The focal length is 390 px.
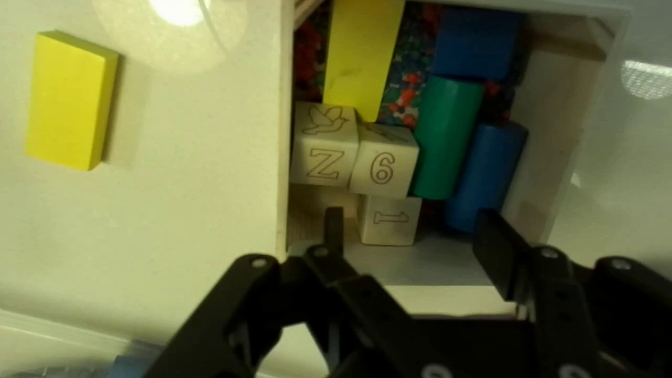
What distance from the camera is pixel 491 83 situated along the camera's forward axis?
0.199m

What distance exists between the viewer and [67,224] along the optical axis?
22.1 centimetres

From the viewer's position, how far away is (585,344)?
7.7 cm

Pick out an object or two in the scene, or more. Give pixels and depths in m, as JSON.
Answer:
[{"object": "yellow block", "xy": [67, 102], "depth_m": 0.179}]

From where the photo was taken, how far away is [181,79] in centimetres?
19.2

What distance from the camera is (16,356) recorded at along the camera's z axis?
0.257 m

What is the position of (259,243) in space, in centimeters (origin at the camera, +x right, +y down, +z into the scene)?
(-4.9, 3.3, 23.9)

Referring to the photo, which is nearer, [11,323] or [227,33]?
[227,33]

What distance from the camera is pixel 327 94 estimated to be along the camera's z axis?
190 millimetres

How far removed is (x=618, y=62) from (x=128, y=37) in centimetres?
25.6

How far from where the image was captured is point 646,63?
8.48 inches

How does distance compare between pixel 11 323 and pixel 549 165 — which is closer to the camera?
pixel 549 165

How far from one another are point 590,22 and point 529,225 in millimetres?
90

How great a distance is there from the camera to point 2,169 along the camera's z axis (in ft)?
0.668

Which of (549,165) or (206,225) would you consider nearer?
(549,165)

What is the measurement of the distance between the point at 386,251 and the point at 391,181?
0.136 feet

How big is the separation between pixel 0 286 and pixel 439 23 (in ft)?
0.959

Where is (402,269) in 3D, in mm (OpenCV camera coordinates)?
(33, 41, 199)
